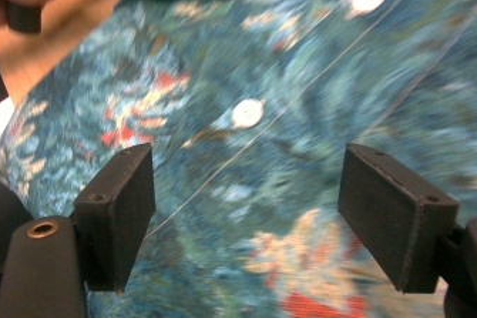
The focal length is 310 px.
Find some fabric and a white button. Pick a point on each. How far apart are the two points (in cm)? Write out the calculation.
Fabric: at (393, 79), depth ≈ 12.4 cm
White button: at (247, 114), depth ≈ 14.3 cm
Offset in the image plane ≈ 5.9 cm
Depth offset = 14.3 - 12.4 = 1.9 cm
Distance = √(offset in the image plane² + depth offset²) = √(5.9² + 1.9²) = 6.2 cm
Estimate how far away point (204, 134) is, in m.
0.147
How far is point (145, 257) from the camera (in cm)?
12.5
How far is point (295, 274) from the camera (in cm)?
10.3
